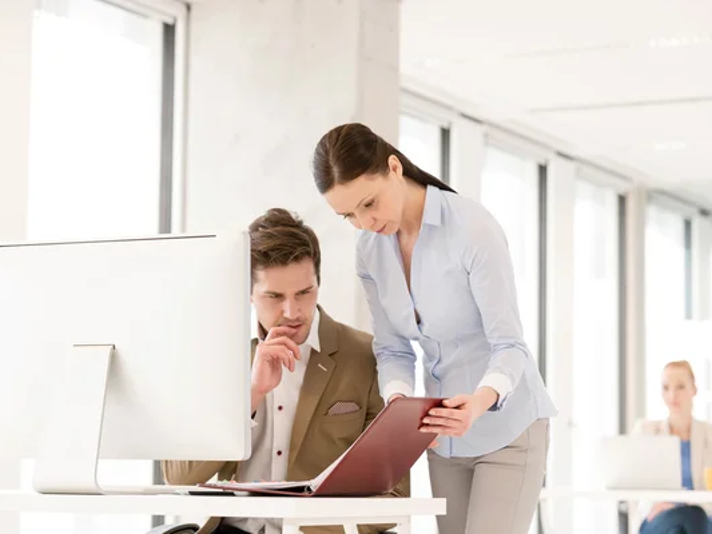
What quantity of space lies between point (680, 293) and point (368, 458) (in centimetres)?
1261

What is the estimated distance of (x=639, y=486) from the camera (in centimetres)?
812

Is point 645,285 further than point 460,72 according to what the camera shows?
Yes

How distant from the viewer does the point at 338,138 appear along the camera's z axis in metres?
4.06

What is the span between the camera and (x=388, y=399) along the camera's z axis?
13.7 ft

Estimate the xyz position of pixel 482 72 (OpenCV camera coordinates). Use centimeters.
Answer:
(65, -100, 1055)

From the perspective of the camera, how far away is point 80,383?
3.43m

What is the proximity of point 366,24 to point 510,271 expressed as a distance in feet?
13.4

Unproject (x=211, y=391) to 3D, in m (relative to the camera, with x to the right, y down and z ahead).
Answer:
(-0.24, 0.20, 3.36)

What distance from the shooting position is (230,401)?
11.0 feet

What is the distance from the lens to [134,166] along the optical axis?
28.2 ft

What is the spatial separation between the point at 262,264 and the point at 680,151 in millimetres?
9759

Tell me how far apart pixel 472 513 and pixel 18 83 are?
3588 mm

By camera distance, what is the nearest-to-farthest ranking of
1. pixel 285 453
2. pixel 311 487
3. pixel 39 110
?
pixel 311 487 → pixel 285 453 → pixel 39 110

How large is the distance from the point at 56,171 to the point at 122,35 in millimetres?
985

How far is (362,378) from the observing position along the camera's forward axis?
4.50 meters

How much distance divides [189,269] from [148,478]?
5239 mm

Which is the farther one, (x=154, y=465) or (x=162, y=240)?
(x=154, y=465)

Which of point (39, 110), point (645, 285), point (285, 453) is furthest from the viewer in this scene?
point (645, 285)

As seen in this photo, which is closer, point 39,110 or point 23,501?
point 23,501

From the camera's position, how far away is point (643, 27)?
9.25 meters

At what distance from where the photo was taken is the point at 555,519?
13.6m

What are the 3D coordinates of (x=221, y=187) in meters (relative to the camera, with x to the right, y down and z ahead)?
(-0.56, -0.33, 8.53)
